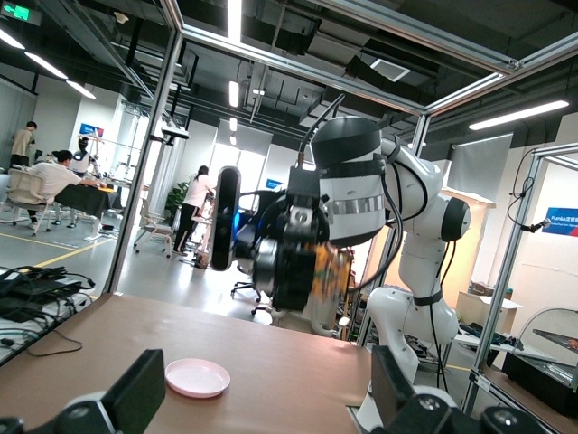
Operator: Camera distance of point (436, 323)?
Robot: about 92.8 centimetres
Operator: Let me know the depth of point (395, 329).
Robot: about 98.4 centimetres
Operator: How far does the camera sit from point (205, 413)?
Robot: about 86.4 centimetres
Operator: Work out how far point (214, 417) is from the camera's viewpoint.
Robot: about 85.6 centimetres
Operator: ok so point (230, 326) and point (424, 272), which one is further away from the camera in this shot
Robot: point (230, 326)
